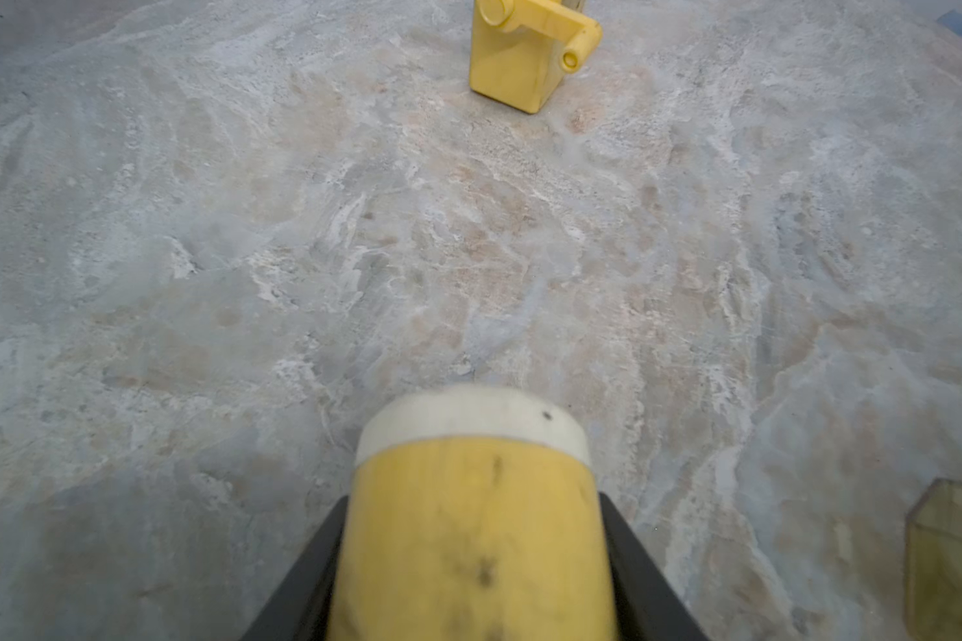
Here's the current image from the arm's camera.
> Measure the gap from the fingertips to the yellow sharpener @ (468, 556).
Around 4.2 cm, I'd say.
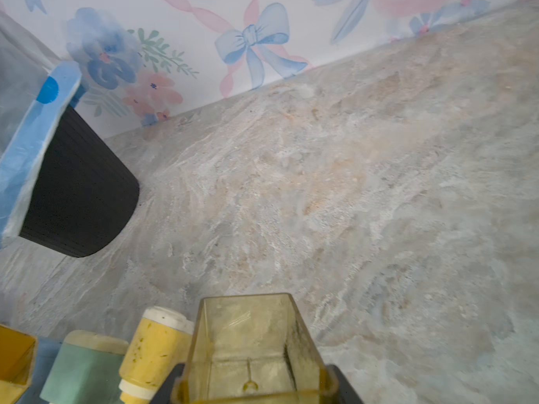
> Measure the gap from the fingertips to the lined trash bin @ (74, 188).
Around 41.4 cm, I'd say.
